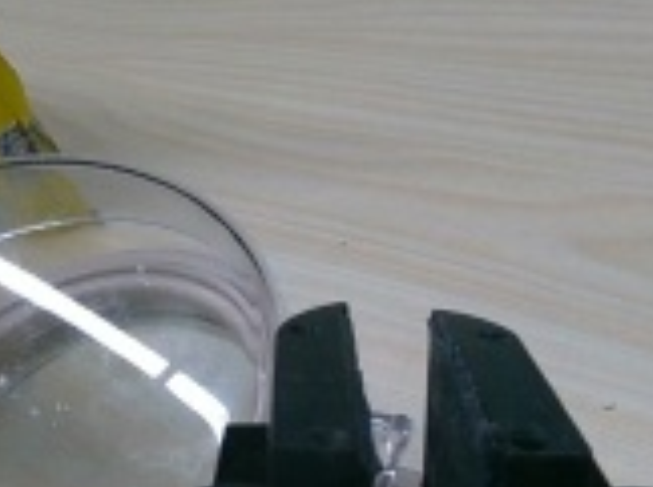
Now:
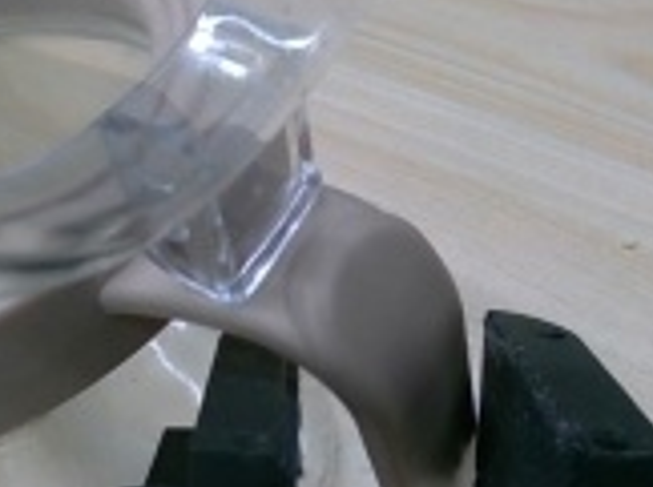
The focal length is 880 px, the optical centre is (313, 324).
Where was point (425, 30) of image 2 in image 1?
[411, 231]
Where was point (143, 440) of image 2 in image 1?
out of view
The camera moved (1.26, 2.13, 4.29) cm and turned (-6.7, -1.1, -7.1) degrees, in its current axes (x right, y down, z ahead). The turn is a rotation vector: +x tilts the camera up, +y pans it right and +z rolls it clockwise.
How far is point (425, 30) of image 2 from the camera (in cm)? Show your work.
Match in image 1: (411, 231)
Lens distortion: small
Corrected for the turn = (411, 231) rotated by (6.7, 1.1, 7.1) degrees = (448, 139)
Parallax in y = 139 - 30 = 109 px
Pixels from centre = 139 - 324 = -185 px
Depth = (focal length · move down - pixels from centre · move ahead) / parallax = (880 · 2.13 - (-185) · 4.29) / 109 = (1874.4 - (-793.65)) / 109 = 2668.05 / 109 = 24.5 cm
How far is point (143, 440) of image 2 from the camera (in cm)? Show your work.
Match in image 1: out of view, so can't triangulate
Depth by eye ≈ 17.7 cm
